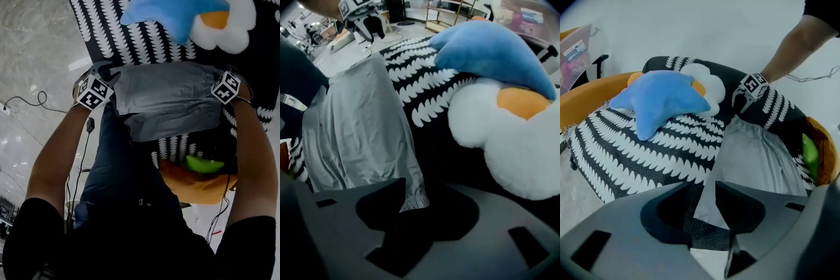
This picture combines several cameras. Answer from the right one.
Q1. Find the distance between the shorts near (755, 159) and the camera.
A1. It's 25.2 centimeters away.

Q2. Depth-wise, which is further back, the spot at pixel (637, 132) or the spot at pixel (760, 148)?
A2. The spot at pixel (760, 148), by depth.

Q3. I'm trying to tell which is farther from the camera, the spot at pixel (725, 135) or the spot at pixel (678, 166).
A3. Farther: the spot at pixel (725, 135)

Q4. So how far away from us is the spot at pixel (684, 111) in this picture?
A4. Approximately 26.6 centimeters.

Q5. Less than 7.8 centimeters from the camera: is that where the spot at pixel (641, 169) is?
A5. no

